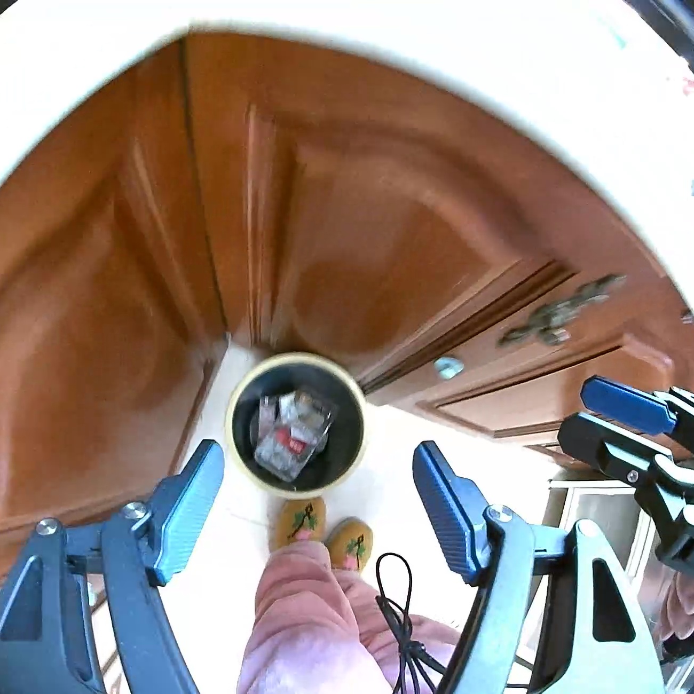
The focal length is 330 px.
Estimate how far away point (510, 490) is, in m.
0.828
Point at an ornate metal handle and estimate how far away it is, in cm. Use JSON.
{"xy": [548, 321], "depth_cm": 25.9}
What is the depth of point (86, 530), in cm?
6.5
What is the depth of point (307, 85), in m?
0.142
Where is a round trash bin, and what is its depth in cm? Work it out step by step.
Location: (281, 374)
Endpoints: (225, 429), (364, 422)
Apparent span = √((364 − 225)² + (429 − 422)²) = 139 px
True span ≈ 24.5 cm
Distance from the camera = focal length × true span / apparent span = 330 × 24.5 / 139 = 58.2 cm
